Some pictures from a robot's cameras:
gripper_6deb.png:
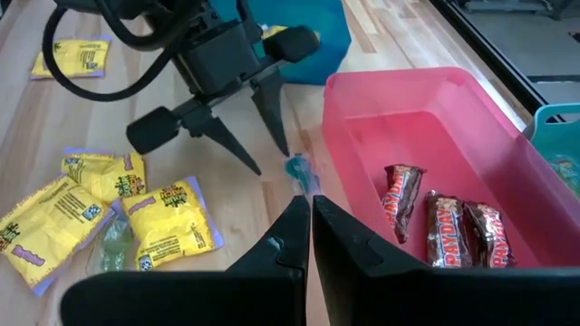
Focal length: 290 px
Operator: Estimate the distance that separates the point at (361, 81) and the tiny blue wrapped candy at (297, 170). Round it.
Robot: 12 cm.
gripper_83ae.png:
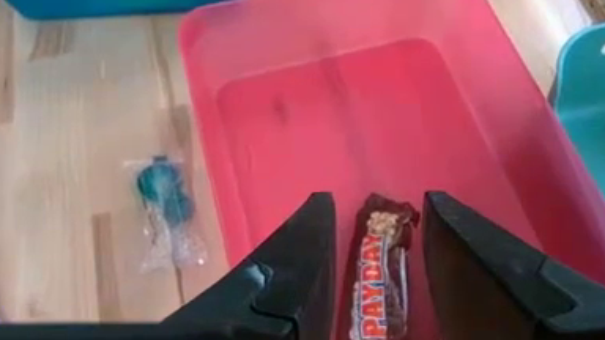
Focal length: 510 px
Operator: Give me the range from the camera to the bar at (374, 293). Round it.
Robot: 27 cm.
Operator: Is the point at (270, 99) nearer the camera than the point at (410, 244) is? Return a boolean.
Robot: False
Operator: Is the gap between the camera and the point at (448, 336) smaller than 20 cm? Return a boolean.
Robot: True
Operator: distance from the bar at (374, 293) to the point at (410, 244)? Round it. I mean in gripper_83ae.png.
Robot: 4 cm.
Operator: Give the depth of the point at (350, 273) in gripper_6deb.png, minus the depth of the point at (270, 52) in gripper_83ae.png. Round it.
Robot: -28 cm.
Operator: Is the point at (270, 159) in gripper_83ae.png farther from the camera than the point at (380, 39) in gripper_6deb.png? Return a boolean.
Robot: False
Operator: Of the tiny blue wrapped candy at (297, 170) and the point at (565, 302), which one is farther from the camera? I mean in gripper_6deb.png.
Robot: The tiny blue wrapped candy at (297, 170).
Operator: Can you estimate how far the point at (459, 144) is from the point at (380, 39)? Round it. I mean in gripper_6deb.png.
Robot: 23 cm.
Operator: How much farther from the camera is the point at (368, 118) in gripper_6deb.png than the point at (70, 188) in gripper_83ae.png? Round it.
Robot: 5 cm.
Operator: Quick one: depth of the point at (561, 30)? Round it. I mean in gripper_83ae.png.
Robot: 37 cm.
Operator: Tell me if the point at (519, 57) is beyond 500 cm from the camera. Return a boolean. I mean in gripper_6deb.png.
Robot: False
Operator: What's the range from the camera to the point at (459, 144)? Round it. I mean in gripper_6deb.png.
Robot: 37 cm.
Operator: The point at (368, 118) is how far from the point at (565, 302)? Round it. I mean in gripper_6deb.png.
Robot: 36 cm.
